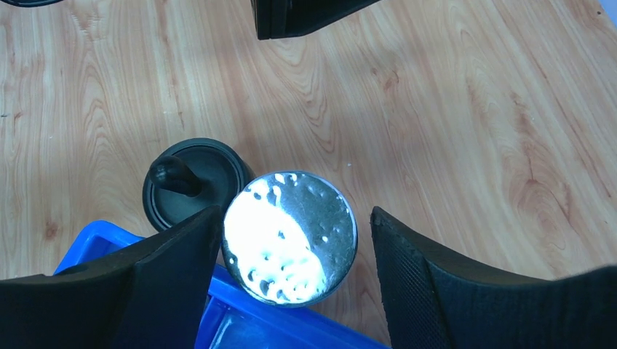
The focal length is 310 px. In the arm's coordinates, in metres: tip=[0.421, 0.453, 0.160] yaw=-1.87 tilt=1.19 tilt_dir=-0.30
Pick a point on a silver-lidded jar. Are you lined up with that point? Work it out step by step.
Silver-lidded jar: pixel (289, 237)
Spot straight below the gripper: (293, 213)
Offset right in the picture ~ 0.000 m
Offset up in the picture ~ -0.014 m
Picture right, in the arm's axes = (cos(yaw), sin(yaw)) = (cos(-1.87), sin(-1.87)) = (-0.295, -0.956)
Picture up, in the arm's axes = (-sin(yaw), cos(yaw)) = (0.956, -0.295)
Move = offset right * picture right + offset up * picture up = 0.000 * (-0.295, -0.956) + (-0.014) * (0.956, -0.295) = (-0.013, 0.004) m
New position = tip + move = (0.421, 0.453) + (-0.013, 0.004) = (0.408, 0.457) m
Distance to move = sqrt((-0.013)**2 + 0.004**2) = 0.014 m
Lined up (within 0.02 m)? 0.014 < 0.02, so yes
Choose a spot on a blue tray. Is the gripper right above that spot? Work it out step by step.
Blue tray: pixel (233, 328)
Spot straight below the gripper: (293, 213)
Offset right in the picture ~ -0.051 m
Offset up in the picture ~ -0.069 m
Picture right, in the arm's axes = (cos(yaw), sin(yaw)) = (cos(-1.87), sin(-1.87)) = (-0.295, -0.956)
Picture up, in the arm's axes = (-sin(yaw), cos(yaw)) = (0.956, -0.295)
Move = offset right * picture right + offset up * picture up = -0.051 * (-0.295, -0.956) + (-0.069) * (0.956, -0.295) = (-0.051, 0.069) m
New position = tip + move = (0.421, 0.453) + (-0.051, 0.069) = (0.370, 0.522) m
Distance to move = sqrt((-0.051)**2 + 0.069**2) = 0.086 m
Lined up (within 0.02 m)? 0.086 >= 0.02, so no
